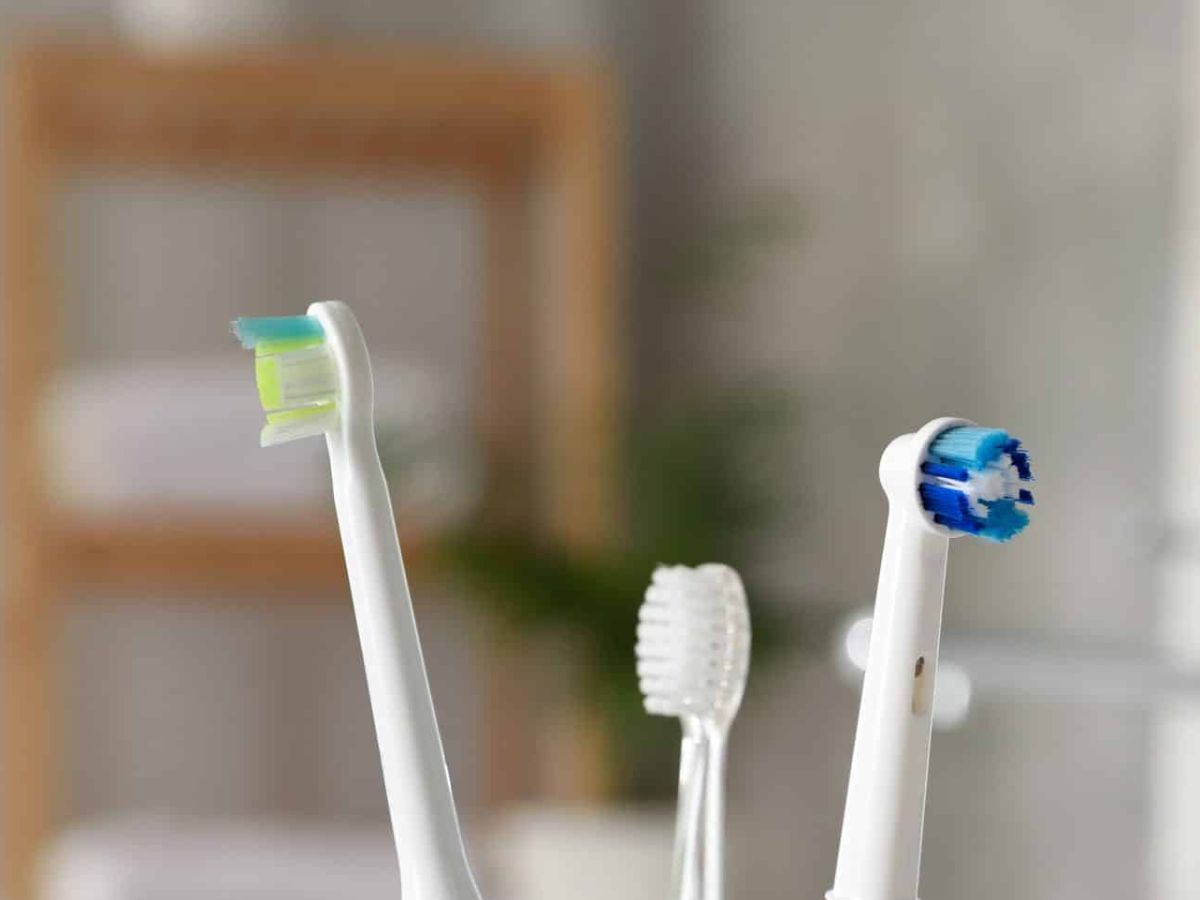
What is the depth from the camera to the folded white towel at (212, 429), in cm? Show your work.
Edges: (39, 432), (466, 432)
Actual size parallel to the image plane ~ 29.1 cm
Size in pixels = 466 - 39 = 427 px
Focal length ~ 5420 px
Distance from the camera = focal length * actual size / size in pixels = 5420 * 29.1 / 427 = 369.4 cm
